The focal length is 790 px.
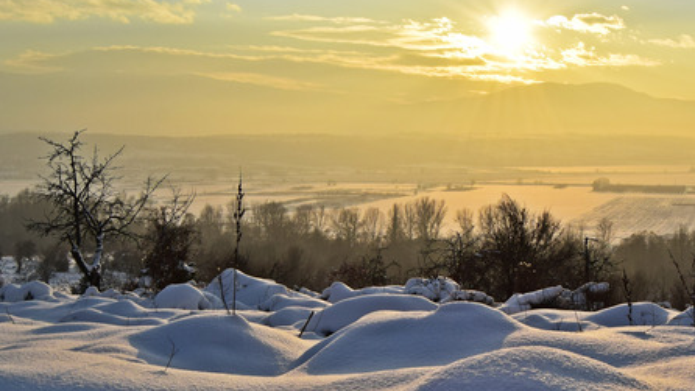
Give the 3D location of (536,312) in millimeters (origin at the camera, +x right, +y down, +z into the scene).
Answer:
(1810, 1125, 7405)

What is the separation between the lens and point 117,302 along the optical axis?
8.34 metres

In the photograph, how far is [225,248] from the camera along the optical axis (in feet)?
136

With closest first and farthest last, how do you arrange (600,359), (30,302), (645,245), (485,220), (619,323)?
(600,359) → (619,323) → (30,302) → (485,220) → (645,245)

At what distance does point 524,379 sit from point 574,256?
1183cm

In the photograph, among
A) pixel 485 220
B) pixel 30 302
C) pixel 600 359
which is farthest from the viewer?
pixel 485 220

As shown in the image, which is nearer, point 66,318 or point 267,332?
point 267,332

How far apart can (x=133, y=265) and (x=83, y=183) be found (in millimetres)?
6811

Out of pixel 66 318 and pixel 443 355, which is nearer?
pixel 443 355

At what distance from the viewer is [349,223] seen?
6795 cm

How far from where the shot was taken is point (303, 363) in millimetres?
5627

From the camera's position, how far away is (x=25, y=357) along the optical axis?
500 centimetres

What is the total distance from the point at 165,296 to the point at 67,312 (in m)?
1.29

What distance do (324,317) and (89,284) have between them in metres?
7.97

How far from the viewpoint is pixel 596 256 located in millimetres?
14106

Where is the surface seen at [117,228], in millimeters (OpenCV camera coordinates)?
(-4888, 760, 18580)

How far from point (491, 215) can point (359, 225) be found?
54451 mm

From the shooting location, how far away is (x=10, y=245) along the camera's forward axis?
206 feet

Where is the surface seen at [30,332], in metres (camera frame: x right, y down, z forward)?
(-2.44, 1.10, 6.77)

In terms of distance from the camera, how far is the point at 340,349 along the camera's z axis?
538 centimetres

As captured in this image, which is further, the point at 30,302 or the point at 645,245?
the point at 645,245

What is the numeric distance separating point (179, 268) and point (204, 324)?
9.93 metres

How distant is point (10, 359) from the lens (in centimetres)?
500
